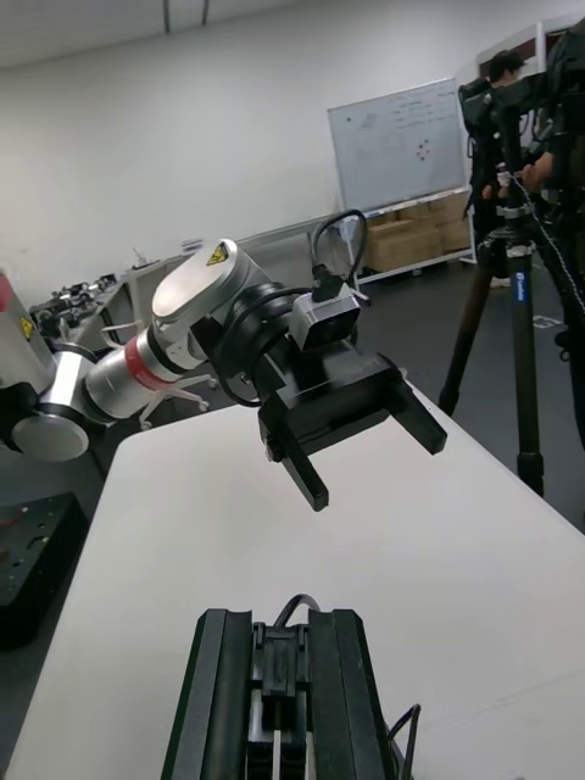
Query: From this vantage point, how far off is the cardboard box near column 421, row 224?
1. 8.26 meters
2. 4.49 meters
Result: 2
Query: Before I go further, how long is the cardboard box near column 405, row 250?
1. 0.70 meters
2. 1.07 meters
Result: 1
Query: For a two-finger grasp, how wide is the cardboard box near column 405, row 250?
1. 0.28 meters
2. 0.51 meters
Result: 1
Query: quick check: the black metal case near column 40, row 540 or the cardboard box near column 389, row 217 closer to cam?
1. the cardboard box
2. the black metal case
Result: 2
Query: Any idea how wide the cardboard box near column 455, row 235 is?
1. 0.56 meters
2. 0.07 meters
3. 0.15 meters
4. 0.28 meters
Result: 4
